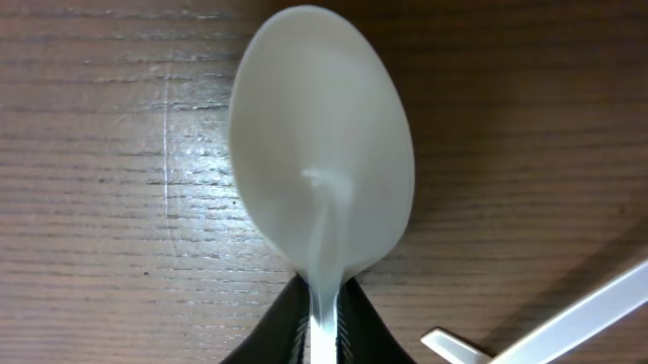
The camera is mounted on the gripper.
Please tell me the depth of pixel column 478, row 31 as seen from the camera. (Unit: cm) About 6.2 cm.
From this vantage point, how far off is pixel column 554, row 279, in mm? About 95 mm.
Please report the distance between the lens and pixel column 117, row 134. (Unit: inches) About 3.0 in.
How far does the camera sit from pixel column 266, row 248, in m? About 0.092 m.
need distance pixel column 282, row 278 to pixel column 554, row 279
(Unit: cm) About 8.0 cm.
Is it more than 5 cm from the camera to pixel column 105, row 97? Yes.
